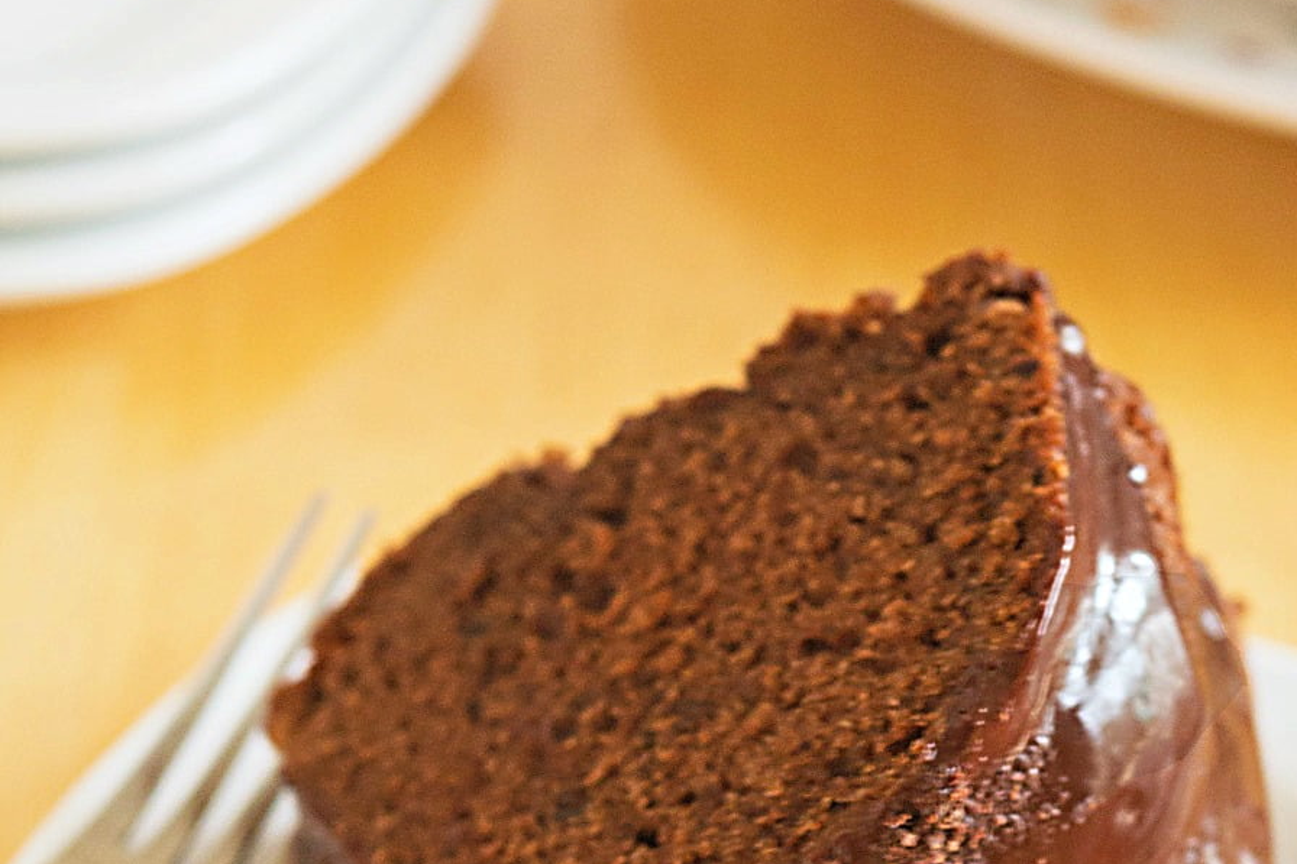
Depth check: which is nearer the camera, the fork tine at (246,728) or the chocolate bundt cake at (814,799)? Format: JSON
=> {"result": "chocolate bundt cake"}
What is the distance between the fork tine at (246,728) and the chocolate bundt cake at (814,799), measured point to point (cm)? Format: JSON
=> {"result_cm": 8.5}
